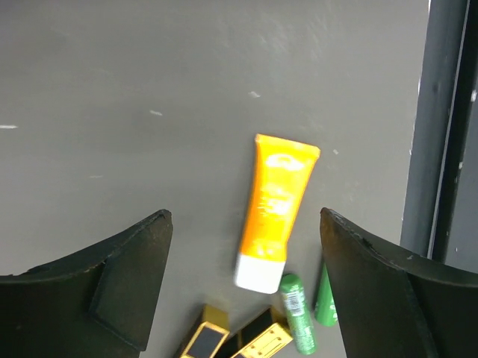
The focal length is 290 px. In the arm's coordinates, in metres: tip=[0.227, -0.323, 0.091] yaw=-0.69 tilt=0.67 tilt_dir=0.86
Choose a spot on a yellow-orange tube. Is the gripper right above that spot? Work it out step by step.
Yellow-orange tube: pixel (274, 206)
Where the gripper would land: (244, 185)
Gap right in the picture ≈ 0.022 m
Gap up in the picture ≈ -0.012 m
Picture right, in the arm's axes = (cos(yaw), sin(yaw)) = (cos(-0.69), sin(-0.69)) = (0.771, -0.637)
Picture up, in the arm's axes = (-sin(yaw), cos(yaw)) = (0.637, 0.771)
Move = gap right × picture right + gap up × picture up = 0.022 × (0.771, -0.637) + (-0.012) × (0.637, 0.771) = (0.009, -0.023) m
Target = tip + move = (0.227, -0.323) + (0.009, -0.023) = (0.236, -0.346) m
Length of the move = √(0.009² + (-0.023)²) = 0.025 m
Lined up (within 0.02 m)? 0.025 ≥ 0.02, so no
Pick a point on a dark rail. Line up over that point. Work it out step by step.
Dark rail: pixel (441, 127)
Where the gripper would land: (244, 185)
Gap right in the picture ≈ 0.155 m
Gap up in the picture ≈ 0.043 m
Picture right, in the arm's axes = (cos(yaw), sin(yaw)) = (cos(-0.69), sin(-0.69)) = (0.771, -0.637)
Picture up, in the arm's axes = (-sin(yaw), cos(yaw)) = (0.637, 0.771)
Move = gap right × picture right + gap up × picture up = 0.155 × (0.771, -0.637) + 0.043 × (0.637, 0.771) = (0.147, -0.066) m
Target = tip + move = (0.227, -0.323) + (0.147, -0.066) = (0.374, -0.389) m
Length of the move = √(0.147² + (-0.066)²) = 0.161 m
Lined up to begin with (within 0.02 m)? 0.161 ≥ 0.02, so no
